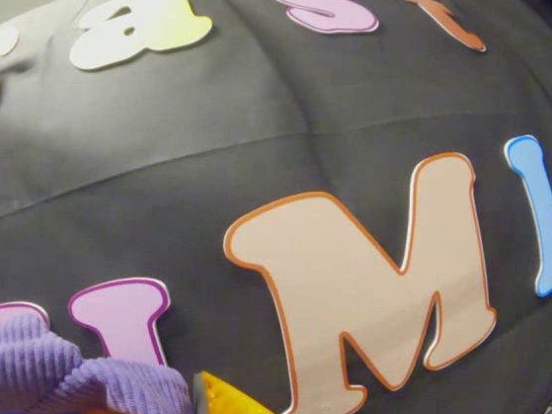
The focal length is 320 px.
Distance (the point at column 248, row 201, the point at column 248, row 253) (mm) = 74
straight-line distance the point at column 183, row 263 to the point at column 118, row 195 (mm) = 118
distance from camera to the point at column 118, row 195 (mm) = 329
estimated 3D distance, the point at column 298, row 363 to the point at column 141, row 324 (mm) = 176
